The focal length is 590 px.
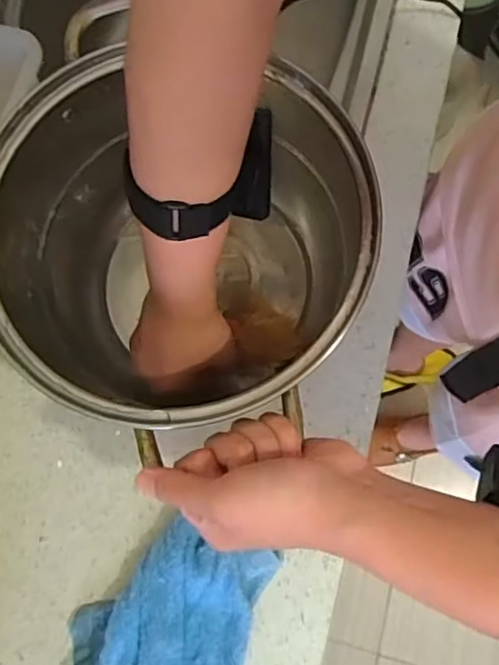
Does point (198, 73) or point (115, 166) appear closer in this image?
point (198, 73)

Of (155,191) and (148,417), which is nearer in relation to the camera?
(155,191)

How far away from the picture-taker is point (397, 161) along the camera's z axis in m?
0.536

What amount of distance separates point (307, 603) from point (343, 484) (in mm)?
215

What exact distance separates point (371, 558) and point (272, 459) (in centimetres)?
6.8

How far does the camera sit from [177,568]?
0.461 m

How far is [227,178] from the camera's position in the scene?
1.032ft

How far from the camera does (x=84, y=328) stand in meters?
0.457

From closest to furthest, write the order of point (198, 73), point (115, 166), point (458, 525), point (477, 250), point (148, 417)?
1. point (198, 73)
2. point (458, 525)
3. point (148, 417)
4. point (477, 250)
5. point (115, 166)

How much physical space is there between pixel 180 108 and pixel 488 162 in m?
0.234

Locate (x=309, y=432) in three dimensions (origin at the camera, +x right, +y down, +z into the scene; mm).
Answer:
(50, 81, 496)

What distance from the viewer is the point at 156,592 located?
0.459 meters

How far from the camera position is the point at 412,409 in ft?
3.908

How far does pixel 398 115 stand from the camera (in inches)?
21.61

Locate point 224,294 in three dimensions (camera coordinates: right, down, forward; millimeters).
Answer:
(-21, -34, 508)

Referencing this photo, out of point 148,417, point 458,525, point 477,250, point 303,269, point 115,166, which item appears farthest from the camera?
point 303,269

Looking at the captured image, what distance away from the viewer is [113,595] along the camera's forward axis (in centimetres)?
48.3

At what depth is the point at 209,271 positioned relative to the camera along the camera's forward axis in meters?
0.364

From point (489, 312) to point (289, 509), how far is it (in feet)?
0.707

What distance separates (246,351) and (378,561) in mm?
211

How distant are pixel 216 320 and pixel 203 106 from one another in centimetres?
16.7

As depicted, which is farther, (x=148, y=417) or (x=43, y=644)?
(x=43, y=644)

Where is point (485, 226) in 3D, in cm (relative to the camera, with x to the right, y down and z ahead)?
(16.5, -7.5, 40.4)
